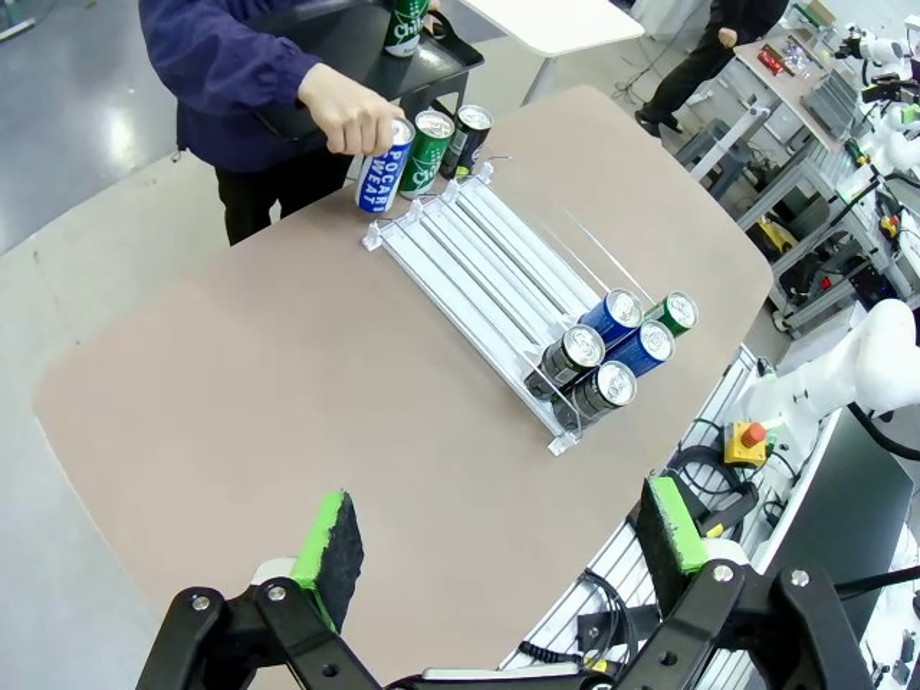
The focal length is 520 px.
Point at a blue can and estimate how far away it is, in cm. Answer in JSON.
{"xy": [614, 316], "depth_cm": 57.6}
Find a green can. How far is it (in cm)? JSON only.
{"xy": [433, 125], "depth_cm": 62.8}
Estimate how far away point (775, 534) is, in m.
0.81
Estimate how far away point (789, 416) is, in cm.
85.7
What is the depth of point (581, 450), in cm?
65.5
